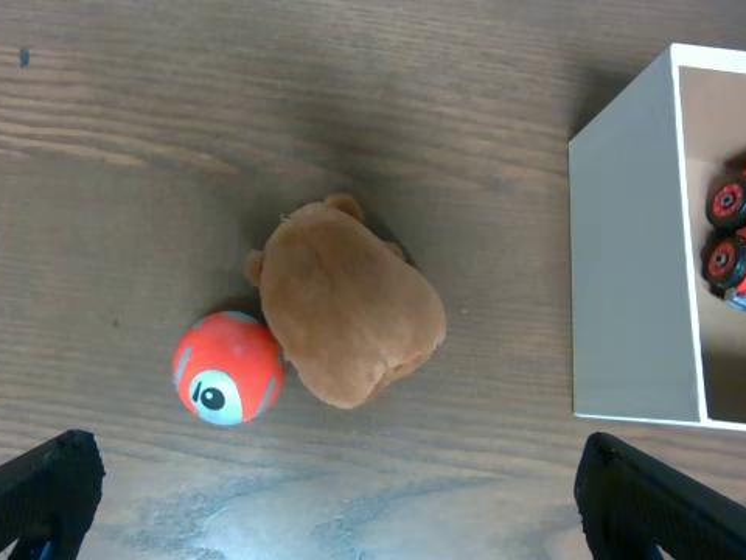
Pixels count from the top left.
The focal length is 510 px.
how far the brown plush toy located at (353,311) from gripper fingers
A. 43.3 cm
B. 13.4 cm
C. 7.5 cm
D. 24.1 cm
B.
How much lateral travel brings the tool tip in line with the orange ball located at (229,367)?
A. left: 4.9 cm
B. right: 4.9 cm
A.
how far ahead of the gripper tips is the orange ball located at (229,367) along its axis
A. 21.1 cm
B. 13.1 cm
B.
